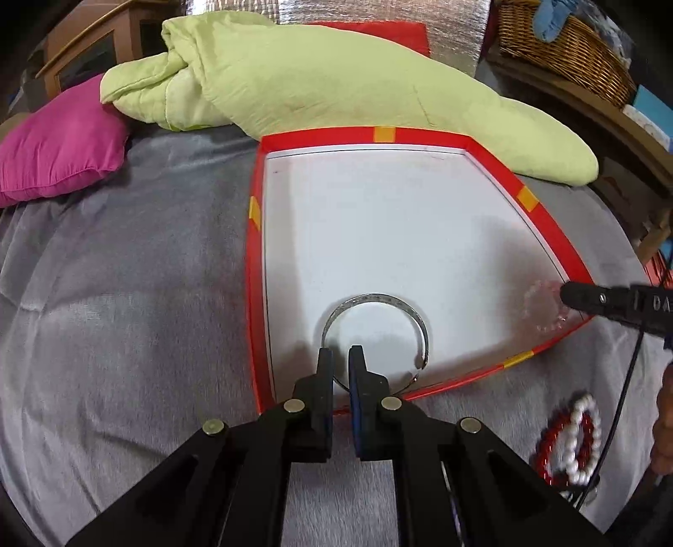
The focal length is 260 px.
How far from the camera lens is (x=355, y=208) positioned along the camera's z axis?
205 millimetres

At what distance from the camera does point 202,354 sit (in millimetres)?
135

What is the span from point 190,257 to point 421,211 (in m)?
0.194

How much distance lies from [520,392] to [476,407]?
3.7cm

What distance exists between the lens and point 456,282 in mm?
166

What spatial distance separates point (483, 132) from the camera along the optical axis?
265 mm

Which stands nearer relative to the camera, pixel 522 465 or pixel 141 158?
pixel 522 465

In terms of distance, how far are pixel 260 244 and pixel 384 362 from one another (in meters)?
0.114

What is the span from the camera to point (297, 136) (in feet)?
0.791

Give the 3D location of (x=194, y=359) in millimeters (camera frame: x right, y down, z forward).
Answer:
(-84, 42, 133)

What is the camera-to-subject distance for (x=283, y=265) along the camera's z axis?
0.564 feet

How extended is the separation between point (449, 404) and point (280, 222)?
0.174 meters

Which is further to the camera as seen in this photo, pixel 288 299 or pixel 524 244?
pixel 524 244

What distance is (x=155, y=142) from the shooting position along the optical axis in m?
0.266

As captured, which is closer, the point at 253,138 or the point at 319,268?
the point at 319,268

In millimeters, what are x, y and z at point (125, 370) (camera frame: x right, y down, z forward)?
(-139, 54, 122)

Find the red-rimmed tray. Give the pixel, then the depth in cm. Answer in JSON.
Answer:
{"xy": [255, 295], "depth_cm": 14.3}

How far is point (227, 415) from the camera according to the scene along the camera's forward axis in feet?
0.381

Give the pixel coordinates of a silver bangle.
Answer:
(379,299)
